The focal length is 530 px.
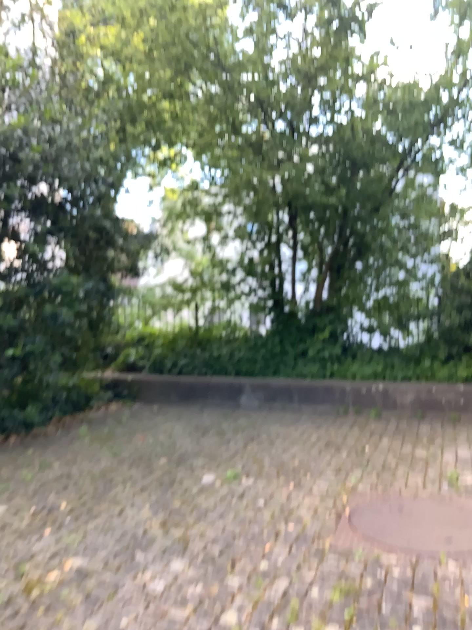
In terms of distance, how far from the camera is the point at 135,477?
372cm

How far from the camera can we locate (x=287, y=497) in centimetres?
339

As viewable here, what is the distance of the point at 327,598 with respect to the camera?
87.5 inches

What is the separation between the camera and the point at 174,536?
2.83m

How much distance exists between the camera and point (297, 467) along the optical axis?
3.94 metres

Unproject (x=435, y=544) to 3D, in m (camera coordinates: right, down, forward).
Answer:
(1.03, 1.21, 2.72)

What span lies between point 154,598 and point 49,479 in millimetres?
1713

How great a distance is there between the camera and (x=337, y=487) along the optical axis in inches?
140

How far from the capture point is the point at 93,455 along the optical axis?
419 cm

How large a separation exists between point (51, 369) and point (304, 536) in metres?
2.70

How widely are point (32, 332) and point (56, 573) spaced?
98.9 inches

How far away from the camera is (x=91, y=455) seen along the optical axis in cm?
419

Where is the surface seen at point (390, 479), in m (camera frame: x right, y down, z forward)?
(1.09, 1.20, 3.69)

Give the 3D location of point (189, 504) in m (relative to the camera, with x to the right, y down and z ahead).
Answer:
(-0.28, 1.21, 3.26)

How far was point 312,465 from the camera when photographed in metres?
3.99
